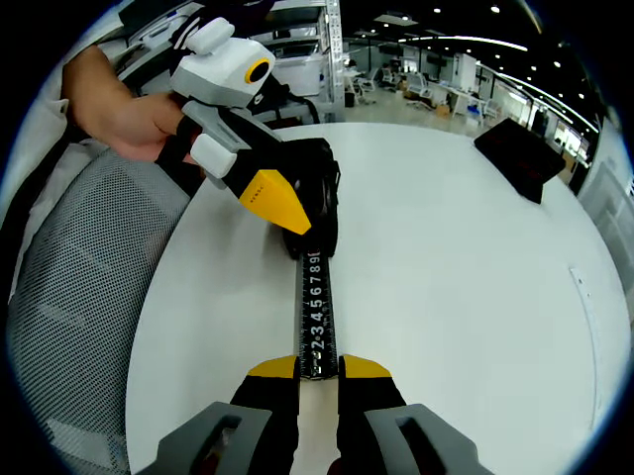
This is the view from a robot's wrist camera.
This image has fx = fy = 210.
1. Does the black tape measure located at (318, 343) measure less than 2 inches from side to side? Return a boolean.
True
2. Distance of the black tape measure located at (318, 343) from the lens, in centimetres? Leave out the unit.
11.8
